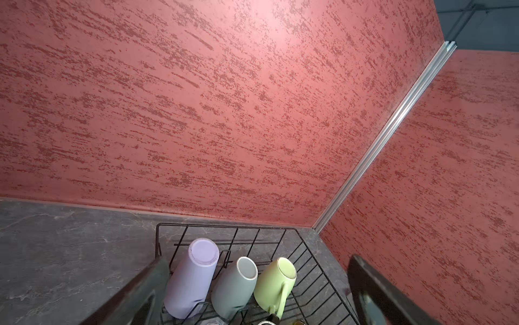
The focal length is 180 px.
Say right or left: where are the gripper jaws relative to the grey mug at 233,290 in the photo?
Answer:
right
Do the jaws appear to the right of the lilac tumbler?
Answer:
yes
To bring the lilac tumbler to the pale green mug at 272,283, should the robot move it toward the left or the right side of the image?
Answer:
right
